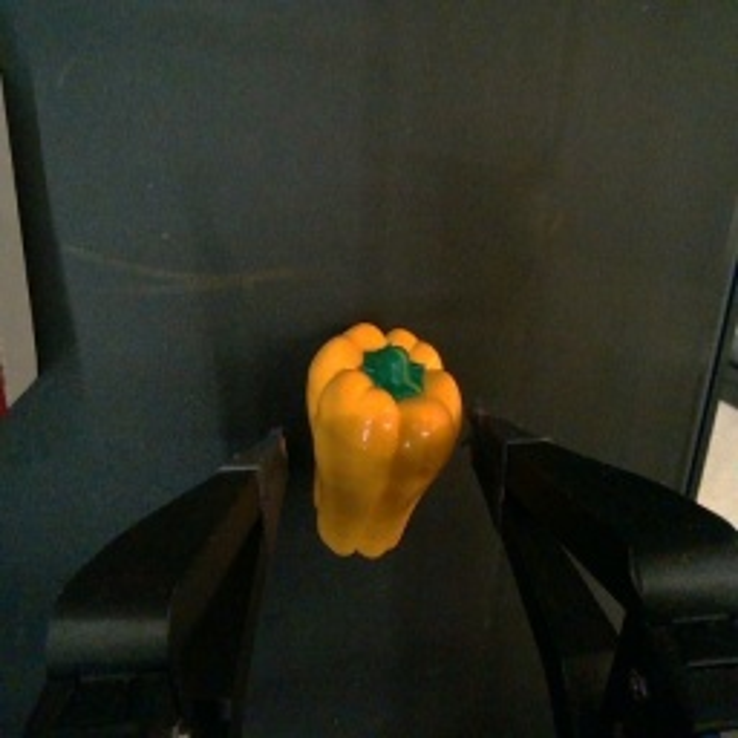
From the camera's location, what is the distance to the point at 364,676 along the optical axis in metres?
0.197

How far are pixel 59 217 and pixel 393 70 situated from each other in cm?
10.9

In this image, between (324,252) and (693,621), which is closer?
(693,621)

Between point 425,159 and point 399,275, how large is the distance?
3.1cm

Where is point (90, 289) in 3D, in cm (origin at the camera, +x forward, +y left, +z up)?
(14.0, 8.7, 1.9)

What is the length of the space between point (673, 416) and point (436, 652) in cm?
13.6

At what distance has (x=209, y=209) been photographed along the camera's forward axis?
0.143 m

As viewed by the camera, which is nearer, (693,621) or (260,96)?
(693,621)

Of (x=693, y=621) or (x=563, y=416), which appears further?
(x=563, y=416)

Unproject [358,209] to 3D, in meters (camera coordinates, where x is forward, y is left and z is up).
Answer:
(0.153, 0.004, 0.042)

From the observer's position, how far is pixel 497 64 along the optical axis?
0.154 m

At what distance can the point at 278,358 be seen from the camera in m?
0.158

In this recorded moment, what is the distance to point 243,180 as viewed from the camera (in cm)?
14.3

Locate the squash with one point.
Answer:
(384, 439)

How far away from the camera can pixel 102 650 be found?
0.069 meters

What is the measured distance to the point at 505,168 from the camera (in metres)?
0.162

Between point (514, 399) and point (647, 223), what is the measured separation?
0.246 feet

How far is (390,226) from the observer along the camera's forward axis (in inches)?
6.19
